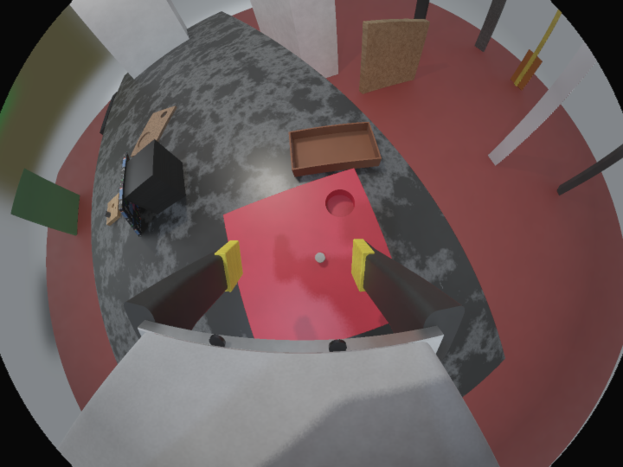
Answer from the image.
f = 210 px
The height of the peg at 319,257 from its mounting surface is 0.008 metres.
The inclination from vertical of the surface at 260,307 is 90 degrees.
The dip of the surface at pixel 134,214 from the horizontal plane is 57 degrees.
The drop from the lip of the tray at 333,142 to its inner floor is 0.019 metres.
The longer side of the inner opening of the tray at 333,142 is 0.121 metres.
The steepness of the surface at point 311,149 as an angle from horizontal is 0 degrees.
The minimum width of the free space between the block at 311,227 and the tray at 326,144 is 0.025 metres.
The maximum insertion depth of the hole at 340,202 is 0.016 metres.
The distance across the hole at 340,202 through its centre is 0.034 metres.
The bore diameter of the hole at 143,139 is 0.050 metres.
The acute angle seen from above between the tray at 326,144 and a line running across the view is 7 degrees.
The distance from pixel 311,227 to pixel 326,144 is 0.149 metres.
